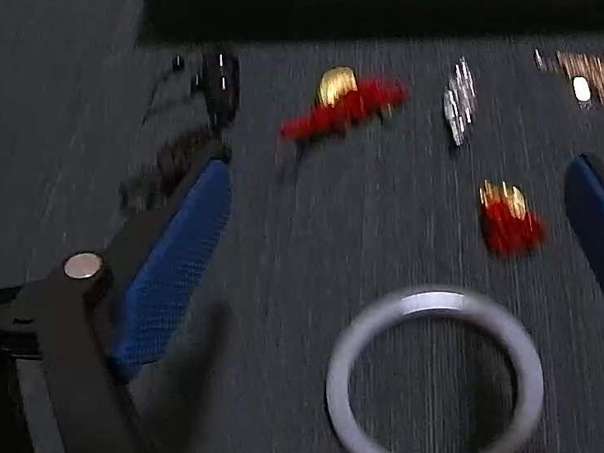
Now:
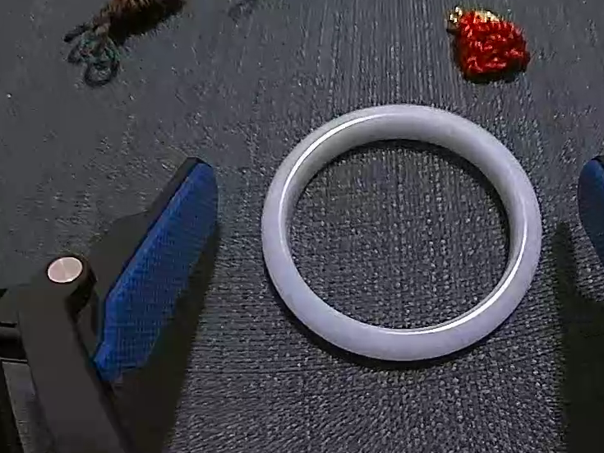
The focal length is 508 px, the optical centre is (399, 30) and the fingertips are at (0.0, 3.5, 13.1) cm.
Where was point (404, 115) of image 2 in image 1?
[439, 297]
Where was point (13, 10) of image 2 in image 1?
[41, 142]
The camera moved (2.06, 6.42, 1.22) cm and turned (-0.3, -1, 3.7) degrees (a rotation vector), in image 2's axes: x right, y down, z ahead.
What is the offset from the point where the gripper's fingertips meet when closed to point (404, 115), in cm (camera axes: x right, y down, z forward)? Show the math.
Match in image 1: (439, 297)
Lens distortion: too large to triangulate
Depth ~ 13.8 cm
Right of the camera = (x - centre x) * depth / focal length = (404 - 399) * 13.8 / 508 = 0.1 cm
Down from the camera = (y - centre y) * depth / focal length = (115 - 30) * 13.8 / 508 = 2.3 cm
Offset = (right, down, depth) - fingertips = (0.1, 2.3, 13.8) - (0.0, 3.5, 13.1) = (0.1, -1.2, 0.7) cm
Between the fingers? maybe
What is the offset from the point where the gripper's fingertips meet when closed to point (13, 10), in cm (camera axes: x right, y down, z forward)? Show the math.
Match in image 1: (41, 142)
Lens distortion: too large to triangulate
Depth ~ 17.3 cm
Right of the camera ~ -16.7 cm
Down from the camera ~ -0.9 cm
Offset = (right, down, depth) - fingertips = (-16.7, -0.9, 17.3) - (0.0, 3.5, 13.1) = (-16.7, -4.4, 4.2) cm
Between the fingers? no
